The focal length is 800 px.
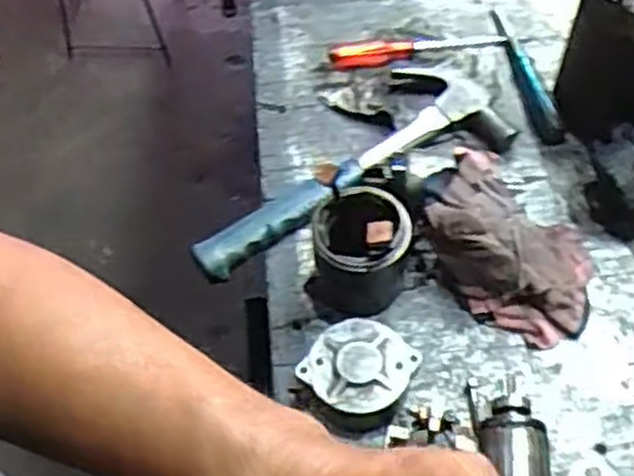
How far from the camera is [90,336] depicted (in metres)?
0.400

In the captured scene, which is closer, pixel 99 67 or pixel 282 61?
pixel 282 61

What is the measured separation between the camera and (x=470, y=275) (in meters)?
0.685

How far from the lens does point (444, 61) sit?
0.840 m

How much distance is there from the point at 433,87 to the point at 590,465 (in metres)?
0.392

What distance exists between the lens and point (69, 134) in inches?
74.06

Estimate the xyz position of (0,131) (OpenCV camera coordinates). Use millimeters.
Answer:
(-745, -251, 1896)

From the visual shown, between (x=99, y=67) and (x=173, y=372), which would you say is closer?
(x=173, y=372)

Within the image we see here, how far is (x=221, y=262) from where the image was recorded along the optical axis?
71.1 cm

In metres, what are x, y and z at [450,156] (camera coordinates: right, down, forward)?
(0.119, -0.073, 0.713)

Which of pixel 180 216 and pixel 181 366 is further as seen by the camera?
pixel 180 216

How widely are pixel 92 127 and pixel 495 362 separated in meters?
1.422

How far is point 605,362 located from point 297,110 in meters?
0.386

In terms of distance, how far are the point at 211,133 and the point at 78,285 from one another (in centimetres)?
144.6

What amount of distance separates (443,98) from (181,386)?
0.498 metres

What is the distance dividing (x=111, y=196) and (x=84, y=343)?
4.967 feet

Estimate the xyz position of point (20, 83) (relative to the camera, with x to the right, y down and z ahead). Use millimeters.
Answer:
(-706, -368, 1915)

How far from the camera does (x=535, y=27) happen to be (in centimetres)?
88.8

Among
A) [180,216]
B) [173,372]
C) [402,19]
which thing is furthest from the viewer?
[180,216]

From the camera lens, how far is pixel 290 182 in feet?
2.566

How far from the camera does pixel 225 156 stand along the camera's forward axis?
71.53 inches

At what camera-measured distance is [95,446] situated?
0.402 metres

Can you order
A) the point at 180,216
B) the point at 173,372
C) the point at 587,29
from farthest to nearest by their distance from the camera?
the point at 180,216
the point at 587,29
the point at 173,372
